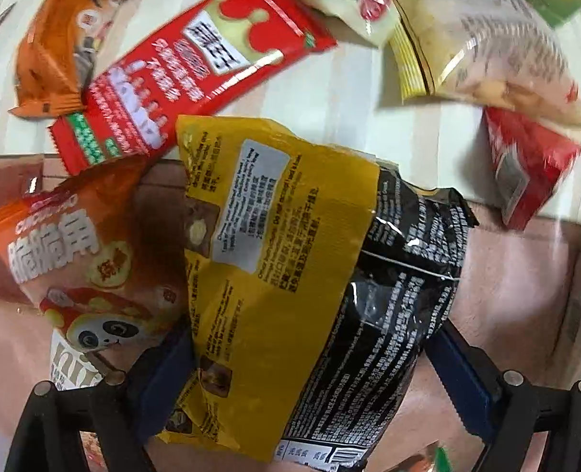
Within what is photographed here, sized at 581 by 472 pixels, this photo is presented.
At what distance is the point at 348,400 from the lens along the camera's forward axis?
0.079m

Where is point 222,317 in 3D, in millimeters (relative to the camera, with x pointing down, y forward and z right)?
(23, 81, -20)

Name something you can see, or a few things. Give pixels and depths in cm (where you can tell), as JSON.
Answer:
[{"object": "long red pack", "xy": [195, 66], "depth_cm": 10.0}, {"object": "pale yellow bag", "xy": [488, 47], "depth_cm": 8.5}, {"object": "orange panda pack", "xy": [85, 272]}]

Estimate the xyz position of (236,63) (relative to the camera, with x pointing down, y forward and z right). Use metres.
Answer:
(-0.068, 0.100, -0.023)

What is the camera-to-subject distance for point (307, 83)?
103 millimetres

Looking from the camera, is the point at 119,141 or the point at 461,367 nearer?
the point at 461,367

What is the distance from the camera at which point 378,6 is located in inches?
3.65

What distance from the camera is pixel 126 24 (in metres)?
0.097

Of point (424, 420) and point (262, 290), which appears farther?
point (424, 420)

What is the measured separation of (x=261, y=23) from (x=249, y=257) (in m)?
0.096

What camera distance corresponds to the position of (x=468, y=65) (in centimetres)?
8.9

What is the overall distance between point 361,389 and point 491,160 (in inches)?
4.24

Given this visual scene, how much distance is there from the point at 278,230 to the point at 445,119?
0.280 feet

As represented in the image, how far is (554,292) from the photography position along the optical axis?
104 millimetres

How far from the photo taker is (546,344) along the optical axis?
0.107 m

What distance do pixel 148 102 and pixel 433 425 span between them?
0.647ft

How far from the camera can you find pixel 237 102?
10.5 centimetres
